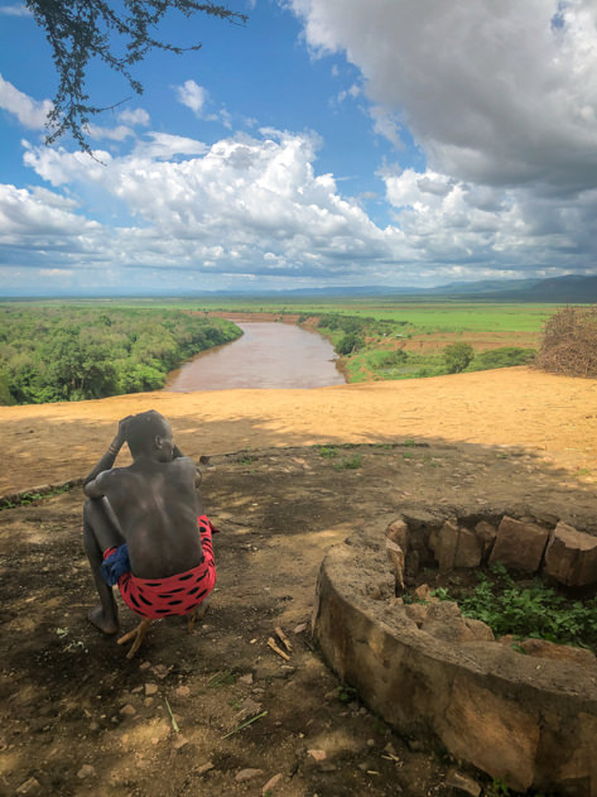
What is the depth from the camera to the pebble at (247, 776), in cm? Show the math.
Edge pixels: (235, 780), (262, 770)
Physical span across the line of sight ≈ 12.4 cm
Apparent span = √((262 - 235)² + (780 - 770)²) = 29 px
Focal length ≈ 480 px
Distance from the camera = focal length × physical span / apparent span = 480 × 12.4 / 29 = 205.2 cm
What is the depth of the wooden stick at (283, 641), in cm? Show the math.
Edge pixels: (274, 627), (292, 651)
Physical span across the line of sight ≈ 18.7 cm
Apparent span = √((292 - 274)² + (651 - 627)²) = 30 px
Distance from the camera = focal length × physical span / apparent span = 480 × 18.7 / 30 = 299.2 cm
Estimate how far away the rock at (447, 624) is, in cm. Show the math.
Edge pixels: (420, 628), (470, 628)
Physical span across the line of sight ≈ 28.9 cm
Apparent span = 470 - 420 = 50 px
Distance from the camera = focal length × physical span / apparent span = 480 × 28.9 / 50 = 277.4 cm
